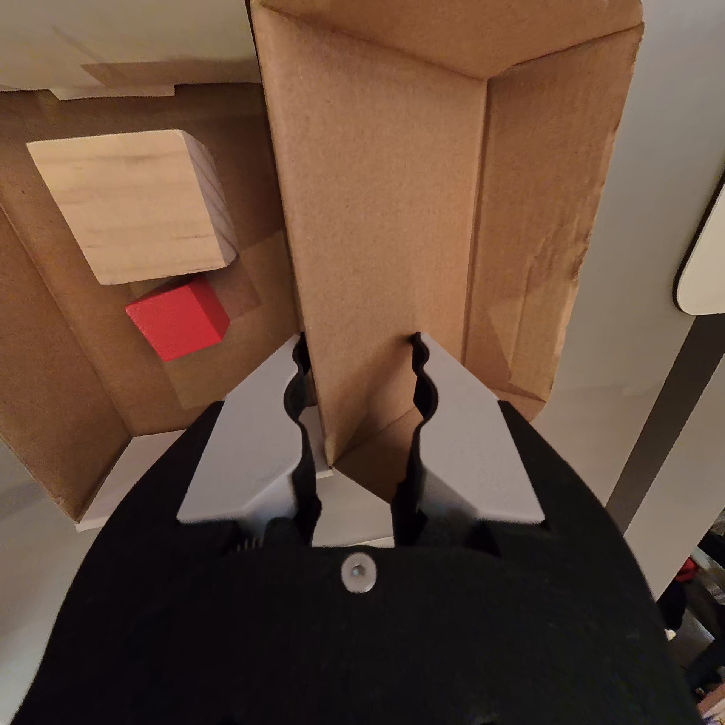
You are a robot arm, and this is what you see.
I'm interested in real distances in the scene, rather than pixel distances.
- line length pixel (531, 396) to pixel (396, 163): 14 cm
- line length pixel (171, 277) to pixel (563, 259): 17 cm
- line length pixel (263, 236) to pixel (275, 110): 6 cm
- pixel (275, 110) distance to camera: 7 cm
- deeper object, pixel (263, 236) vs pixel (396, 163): pixel (263, 236)
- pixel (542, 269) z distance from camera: 14 cm
